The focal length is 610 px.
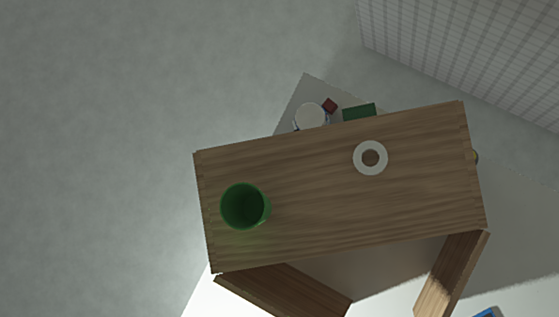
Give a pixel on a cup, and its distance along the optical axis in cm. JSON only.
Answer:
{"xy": [244, 206], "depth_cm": 109.5}

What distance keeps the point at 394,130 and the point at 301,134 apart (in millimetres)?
166

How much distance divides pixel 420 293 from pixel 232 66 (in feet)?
4.21

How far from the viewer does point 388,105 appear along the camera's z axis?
2334mm

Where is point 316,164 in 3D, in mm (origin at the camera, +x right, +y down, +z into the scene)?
(66, 10, 1084)

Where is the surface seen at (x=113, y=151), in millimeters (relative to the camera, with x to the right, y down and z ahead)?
(-676, -26, 2523)

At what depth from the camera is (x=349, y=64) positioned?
238.1 cm

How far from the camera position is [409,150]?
1056 mm

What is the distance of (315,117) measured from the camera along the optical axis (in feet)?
5.15

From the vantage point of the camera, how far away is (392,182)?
105.5 centimetres

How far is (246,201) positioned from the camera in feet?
3.60

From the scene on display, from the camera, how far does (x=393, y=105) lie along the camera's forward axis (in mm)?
2331

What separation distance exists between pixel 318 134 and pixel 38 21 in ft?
6.47

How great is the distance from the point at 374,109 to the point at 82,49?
148.6cm

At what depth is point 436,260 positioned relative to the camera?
1.57 m

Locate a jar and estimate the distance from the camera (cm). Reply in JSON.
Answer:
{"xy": [311, 116], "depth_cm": 157.3}
